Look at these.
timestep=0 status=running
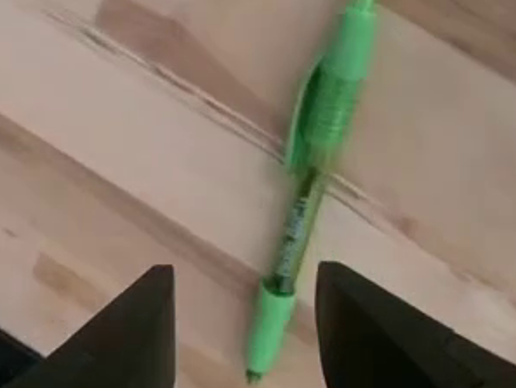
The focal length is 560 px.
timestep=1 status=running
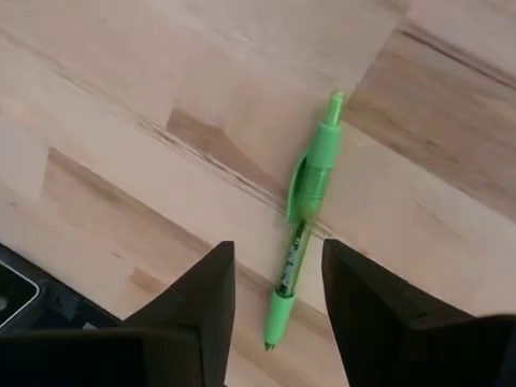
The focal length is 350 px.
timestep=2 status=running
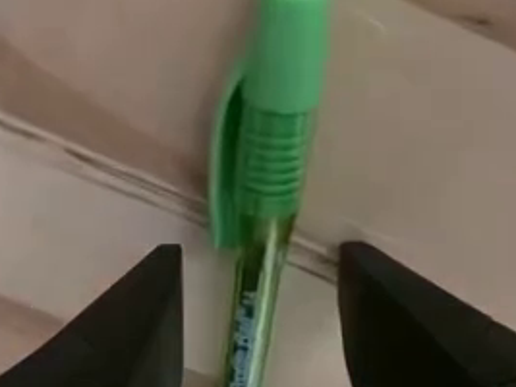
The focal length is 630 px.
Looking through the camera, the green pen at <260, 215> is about 9.7cm away.
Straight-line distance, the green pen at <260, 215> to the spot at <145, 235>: 2.4cm.
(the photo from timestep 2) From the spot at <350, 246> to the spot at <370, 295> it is 1.6cm.
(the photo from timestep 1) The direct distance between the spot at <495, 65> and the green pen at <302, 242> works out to 9.7cm.
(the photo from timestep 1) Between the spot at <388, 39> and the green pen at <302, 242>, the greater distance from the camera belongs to the green pen at <302, 242>.
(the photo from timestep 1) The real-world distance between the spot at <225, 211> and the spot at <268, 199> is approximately 2.3cm.
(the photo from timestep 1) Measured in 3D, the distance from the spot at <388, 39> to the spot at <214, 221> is 10.9cm.
